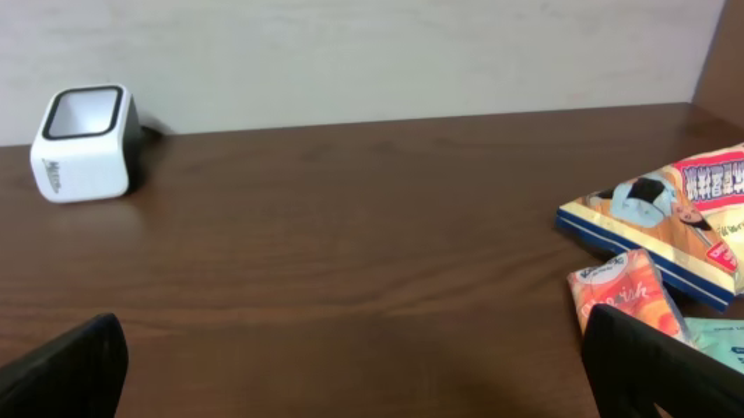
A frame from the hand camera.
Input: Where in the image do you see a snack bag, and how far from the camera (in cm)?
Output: (685,210), 32.1 cm
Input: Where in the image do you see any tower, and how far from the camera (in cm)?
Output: I can't tell, because I don't see any tower.
